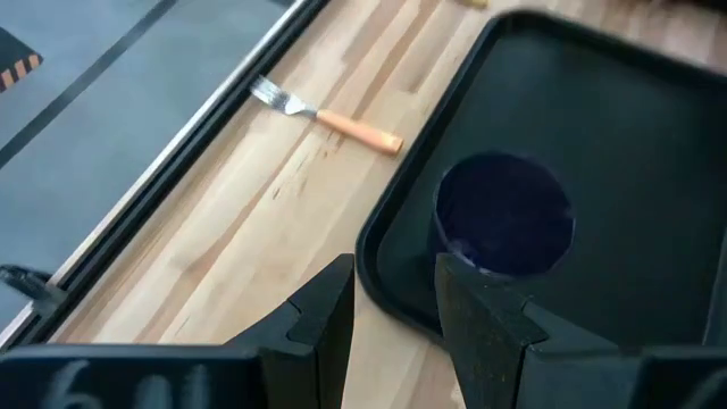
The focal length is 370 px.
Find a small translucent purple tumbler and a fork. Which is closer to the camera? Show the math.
Small translucent purple tumbler: pixel (503, 222), depth ≈ 27.0 cm
Fork: pixel (284, 101), depth ≈ 46.4 cm
Depths: 27.0 < 46.4
Closer: small translucent purple tumbler
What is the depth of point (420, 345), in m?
0.352
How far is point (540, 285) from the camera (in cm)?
37.1
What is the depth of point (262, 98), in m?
0.463
